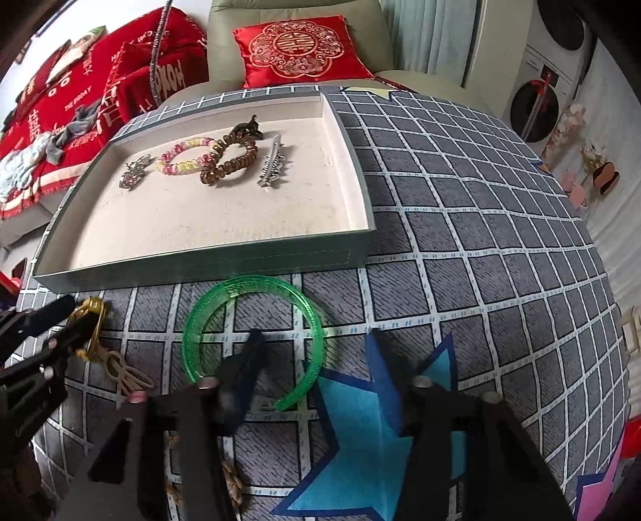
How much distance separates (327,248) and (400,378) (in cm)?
7.2

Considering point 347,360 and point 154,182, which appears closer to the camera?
point 347,360

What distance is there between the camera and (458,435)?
0.096m

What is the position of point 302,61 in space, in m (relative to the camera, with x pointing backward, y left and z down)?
(-0.549, 0.034, -0.651)

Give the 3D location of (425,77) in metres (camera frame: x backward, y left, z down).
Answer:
(-0.579, -0.381, -0.669)

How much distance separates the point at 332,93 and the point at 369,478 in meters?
0.427

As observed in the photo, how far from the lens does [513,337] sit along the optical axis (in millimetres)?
121

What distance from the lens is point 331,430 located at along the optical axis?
103 mm

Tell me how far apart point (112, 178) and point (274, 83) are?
588mm

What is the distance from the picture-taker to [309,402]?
11.1 centimetres

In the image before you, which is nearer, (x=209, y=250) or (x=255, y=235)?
(x=209, y=250)

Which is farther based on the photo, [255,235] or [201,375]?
[255,235]

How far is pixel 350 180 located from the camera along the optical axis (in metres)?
0.158

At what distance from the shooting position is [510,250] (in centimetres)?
15.5

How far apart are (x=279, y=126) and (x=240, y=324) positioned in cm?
21.7

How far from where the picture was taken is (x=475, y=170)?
206 mm

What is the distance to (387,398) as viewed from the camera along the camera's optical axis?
0.079 meters

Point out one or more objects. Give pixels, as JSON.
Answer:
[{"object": "translucent green plastic open bangle", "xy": [257, 321]}]
